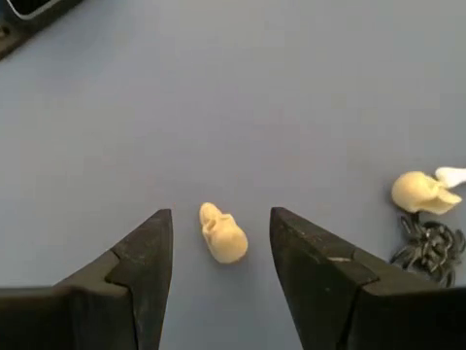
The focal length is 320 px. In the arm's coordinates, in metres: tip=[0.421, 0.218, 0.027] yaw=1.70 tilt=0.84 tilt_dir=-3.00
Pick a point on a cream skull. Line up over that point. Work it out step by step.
Cream skull: at (222, 233)
Going straight down, the gripper lands at: (219, 235)
Gap right in the picture ≈ 0.001 m
Gap up in the picture ≈ 0.001 m
Picture right, in the arm's axes = (cos(yaw), sin(yaw)) = (cos(1.70), sin(1.70)) = (-0.129, 0.992)
Picture up, in the arm's axes = (-sin(yaw), cos(yaw)) = (-0.992, -0.129)
Move = gap right × picture right + gap up × picture up = 0.001 × (-0.129, 0.992) + 0.001 × (-0.992, -0.129) = (-0.001, 0.001) m
Goal = tip + move = (0.421, 0.218) + (-0.001, 0.001) = (0.420, 0.219) m
Length of the move = √((-0.001)² + 0.001²) = 0.001 m
Lined up already (within 0.02 m)? 0.001 < 0.02, so yes
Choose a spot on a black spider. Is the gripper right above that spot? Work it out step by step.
Black spider: at (429, 242)
Going straight down, the gripper lands at: (219, 235)
Gap right in the picture ≈ 0.084 m
Gap up in the picture ≈ -0.001 m
Picture right, in the arm's axes = (cos(yaw), sin(yaw)) = (cos(1.70), sin(1.70)) = (-0.129, 0.992)
Picture up, in the arm's axes = (-sin(yaw), cos(yaw)) = (-0.992, -0.129)
Move = gap right × picture right + gap up × picture up = 0.084 × (-0.129, 0.992) + (-0.001) × (-0.992, -0.129) = (-0.010, 0.083) m
Goal = tip + move = (0.421, 0.218) + (-0.010, 0.083) = (0.411, 0.301) m
Length of the move = √((-0.010)² + 0.083²) = 0.084 m
Lined up (within 0.02 m)? 0.084 ≥ 0.02, so no
